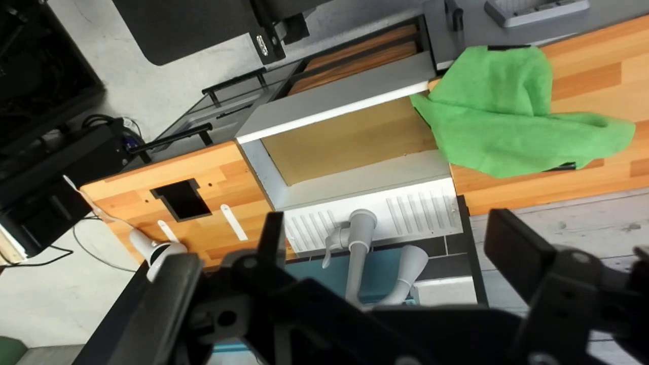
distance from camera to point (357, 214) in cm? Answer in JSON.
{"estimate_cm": 67.8}
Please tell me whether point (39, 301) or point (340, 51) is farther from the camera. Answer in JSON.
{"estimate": "point (39, 301)"}
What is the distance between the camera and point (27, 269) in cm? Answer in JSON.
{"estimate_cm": 206.7}
